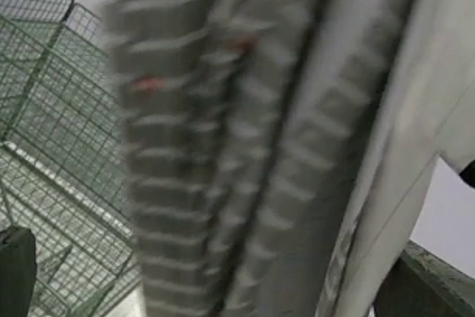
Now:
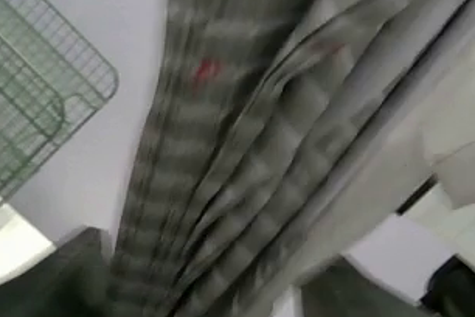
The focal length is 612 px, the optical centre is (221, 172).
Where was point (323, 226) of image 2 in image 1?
moved
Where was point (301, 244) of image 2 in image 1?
moved
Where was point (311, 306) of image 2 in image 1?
on the gripper
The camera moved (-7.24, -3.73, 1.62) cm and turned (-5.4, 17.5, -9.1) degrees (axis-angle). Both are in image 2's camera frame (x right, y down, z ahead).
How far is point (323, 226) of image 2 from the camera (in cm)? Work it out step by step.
Match in image 1: it moved, so can't triangulate
Estimated depth ≈ 10.8 cm
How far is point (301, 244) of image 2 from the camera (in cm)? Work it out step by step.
Match in image 1: it moved, so can't triangulate
Estimated depth ≈ 11.0 cm
